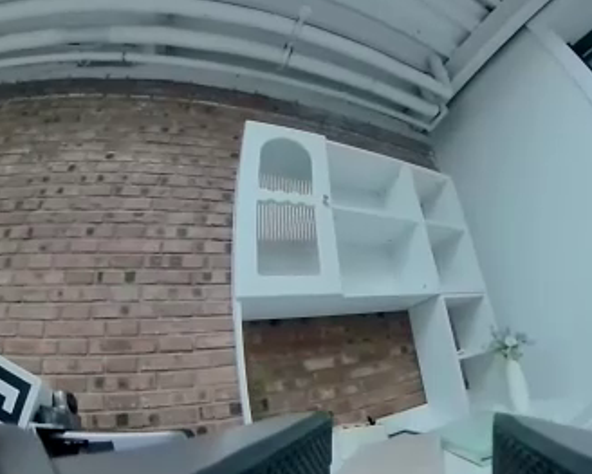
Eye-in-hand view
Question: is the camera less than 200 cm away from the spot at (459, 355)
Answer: Yep

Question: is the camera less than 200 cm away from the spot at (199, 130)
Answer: Yep

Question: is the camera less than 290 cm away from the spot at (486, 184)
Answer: Yep

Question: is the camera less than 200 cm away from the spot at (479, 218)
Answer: Yep

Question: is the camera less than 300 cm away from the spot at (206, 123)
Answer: Yep

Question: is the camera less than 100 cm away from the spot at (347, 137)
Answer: Nope

